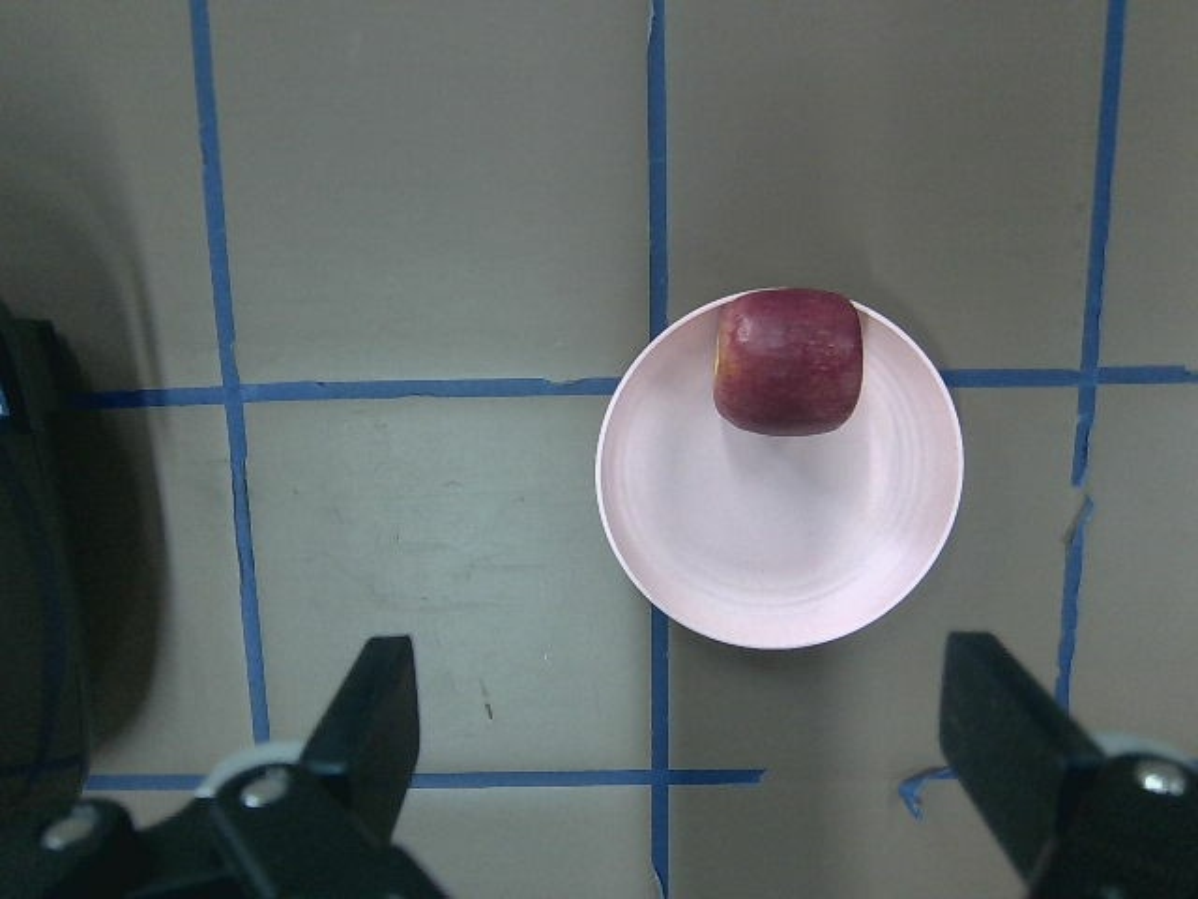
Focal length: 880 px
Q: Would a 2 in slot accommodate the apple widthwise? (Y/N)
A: N.
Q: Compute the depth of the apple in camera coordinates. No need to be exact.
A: The z-distance from the camera to the apple is 16 in.
